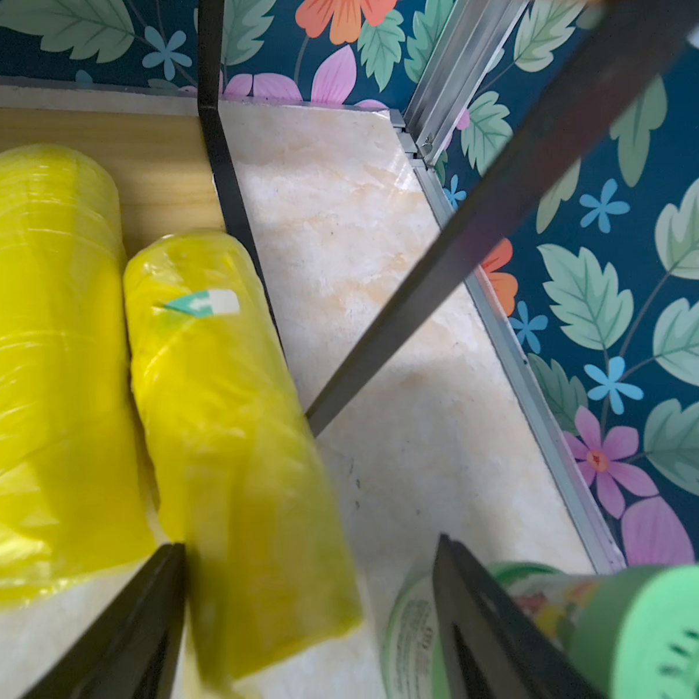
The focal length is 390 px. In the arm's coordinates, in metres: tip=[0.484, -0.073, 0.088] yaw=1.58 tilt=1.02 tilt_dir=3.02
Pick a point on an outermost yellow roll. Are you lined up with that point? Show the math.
Outermost yellow roll: at (250, 505)
Spot straight below the gripper: (273, 576)
Gap right in the image ≈ -0.018 m
Gap up in the image ≈ 0.011 m
Image right, in the arm's axes = (cos(yaw), sin(yaw)) = (cos(1.58), sin(1.58)) = (-0.009, 1.000)
Image up, in the arm's axes = (-sin(yaw), cos(yaw)) = (-1.000, -0.009)
Move = gap right × image right + gap up × image up = -0.018 × (-0.009, 1.000) + 0.011 × (-1.000, -0.009) = (-0.011, -0.018) m
Goal = tip + move = (0.484, -0.073) + (-0.011, -0.018) = (0.473, -0.091) m
Length of the move = √((-0.011)² + (-0.018)²) = 0.021 m
Lined up (within 0.02 m)? 0.021 ≥ 0.02, so no
